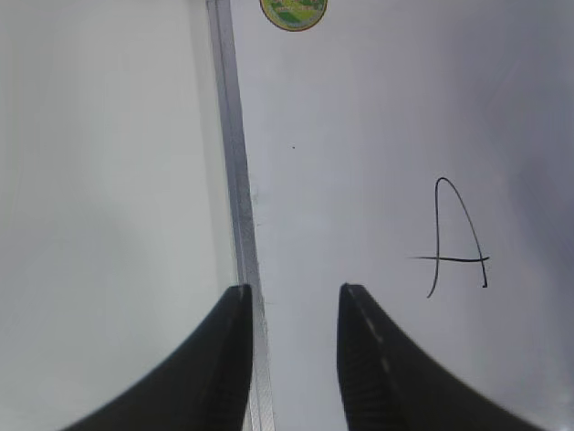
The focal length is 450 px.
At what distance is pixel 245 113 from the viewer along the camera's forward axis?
0.349m

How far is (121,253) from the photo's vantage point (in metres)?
0.345

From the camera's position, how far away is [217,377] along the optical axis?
0.249 feet

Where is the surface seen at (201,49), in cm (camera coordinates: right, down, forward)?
(-6.6, -12.8, 34.3)

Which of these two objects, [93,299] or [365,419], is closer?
[365,419]

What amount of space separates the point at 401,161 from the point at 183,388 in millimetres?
320

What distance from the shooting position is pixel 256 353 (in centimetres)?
36.0

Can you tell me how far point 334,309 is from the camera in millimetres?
365

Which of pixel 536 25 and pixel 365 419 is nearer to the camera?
pixel 365 419

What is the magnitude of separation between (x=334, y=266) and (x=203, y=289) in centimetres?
10.5

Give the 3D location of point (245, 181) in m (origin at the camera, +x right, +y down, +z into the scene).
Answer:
(-0.033, -0.027, 0.352)

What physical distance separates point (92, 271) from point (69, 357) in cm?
6.6

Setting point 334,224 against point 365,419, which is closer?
point 365,419

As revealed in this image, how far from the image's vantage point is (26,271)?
0.338 meters

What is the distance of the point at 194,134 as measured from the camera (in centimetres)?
34.6

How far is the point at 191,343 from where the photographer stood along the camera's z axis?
8.6 cm

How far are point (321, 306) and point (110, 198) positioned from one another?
18.4 cm

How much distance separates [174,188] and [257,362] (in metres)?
0.151

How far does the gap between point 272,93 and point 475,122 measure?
0.555ft

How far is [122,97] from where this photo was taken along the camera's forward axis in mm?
339

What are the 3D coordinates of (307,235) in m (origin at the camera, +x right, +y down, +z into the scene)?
(0.017, 0.016, 0.359)
